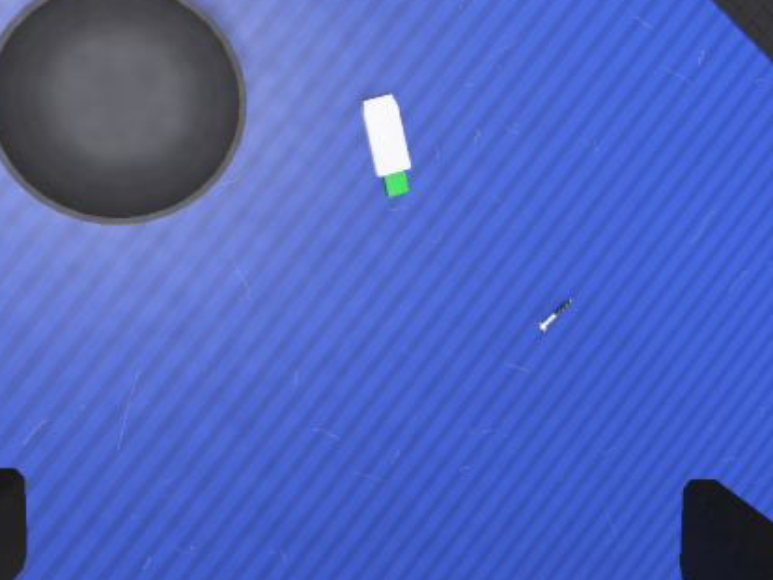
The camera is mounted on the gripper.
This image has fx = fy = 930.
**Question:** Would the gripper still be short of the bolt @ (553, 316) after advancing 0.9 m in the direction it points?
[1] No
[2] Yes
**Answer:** [1] No

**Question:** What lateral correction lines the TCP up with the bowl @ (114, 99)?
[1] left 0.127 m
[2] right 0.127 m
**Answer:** [1] left 0.127 m

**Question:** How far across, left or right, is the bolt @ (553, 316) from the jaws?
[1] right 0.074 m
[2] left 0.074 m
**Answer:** [1] right 0.074 m

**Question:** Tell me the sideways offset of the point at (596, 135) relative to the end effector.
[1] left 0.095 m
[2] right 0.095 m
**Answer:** [2] right 0.095 m

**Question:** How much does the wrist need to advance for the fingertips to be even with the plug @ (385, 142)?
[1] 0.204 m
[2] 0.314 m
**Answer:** [2] 0.314 m

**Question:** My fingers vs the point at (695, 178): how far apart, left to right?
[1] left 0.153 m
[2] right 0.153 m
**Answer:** [2] right 0.153 m

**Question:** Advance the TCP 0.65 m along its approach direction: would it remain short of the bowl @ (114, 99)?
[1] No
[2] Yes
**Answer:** [1] No

